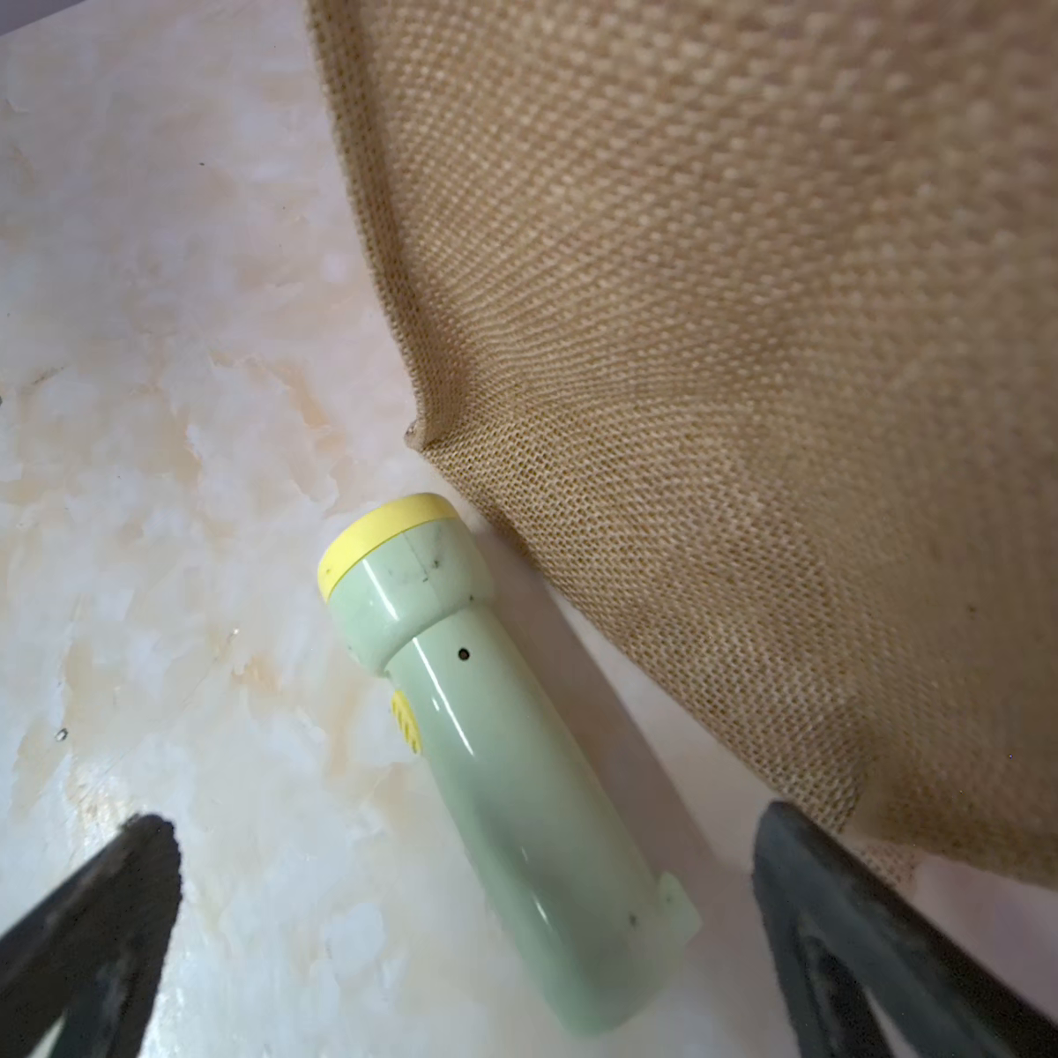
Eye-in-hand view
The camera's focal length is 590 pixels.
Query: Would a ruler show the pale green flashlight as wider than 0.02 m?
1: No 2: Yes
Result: 2
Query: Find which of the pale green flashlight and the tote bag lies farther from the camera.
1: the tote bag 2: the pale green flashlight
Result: 2
